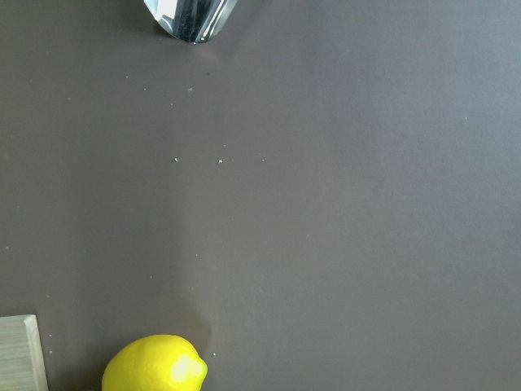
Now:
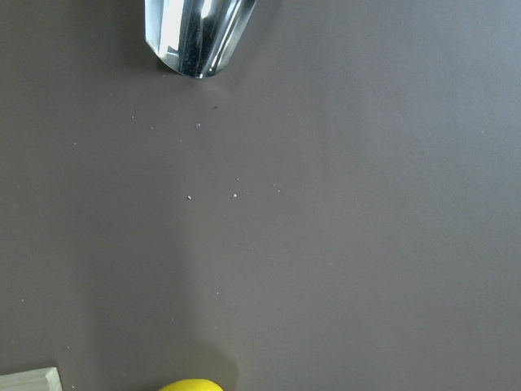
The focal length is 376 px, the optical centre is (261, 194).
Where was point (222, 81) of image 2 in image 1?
[215, 49]
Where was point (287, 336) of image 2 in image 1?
[261, 302]
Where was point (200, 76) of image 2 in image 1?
[194, 42]
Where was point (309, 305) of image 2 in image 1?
[284, 273]
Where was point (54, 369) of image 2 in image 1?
[33, 316]
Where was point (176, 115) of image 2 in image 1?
[168, 78]
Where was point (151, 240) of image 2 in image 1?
[135, 198]
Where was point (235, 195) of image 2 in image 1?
[221, 161]
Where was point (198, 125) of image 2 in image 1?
[189, 89]
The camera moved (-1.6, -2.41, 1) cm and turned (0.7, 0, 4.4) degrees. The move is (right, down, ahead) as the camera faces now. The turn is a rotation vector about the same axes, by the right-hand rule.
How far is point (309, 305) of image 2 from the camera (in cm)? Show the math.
In image 1: (284, 273)
Lens distortion: small
Without the rotation = (284, 273) rotated by (-0.7, 0, -4.4) degrees = (290, 276)
Parallax in y = 276 − 305 = -29 px
Pixels from centre = 276 − 194 = 82 px
Depth = (focal length × move down − pixels from centre × move ahead) ÷ parallax = (376 × (-2.41) − 82 × 1) ÷ (-29) = (-906.16 − 82) ÷ (-29) = -988.16 ÷ (-29) = 34.1 cm
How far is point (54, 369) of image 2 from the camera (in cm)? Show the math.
In image 1: (33, 316)
Lens distortion: small
Without the rotation = (33, 316) rotated by (-0.7, 0, -4.4) degrees = (42, 338)
Parallax in y = 338 − 369 = -31 px
Pixels from centre = 338 − 194 = 144 px
Depth = (focal length × move down − pixels from centre × move ahead) ÷ parallax = (376 × (-2.41) − 144 × 1) ÷ (-31) = (-906.16 − 144) ÷ (-31) = -1050.16 ÷ (-31) = 33.9 cm
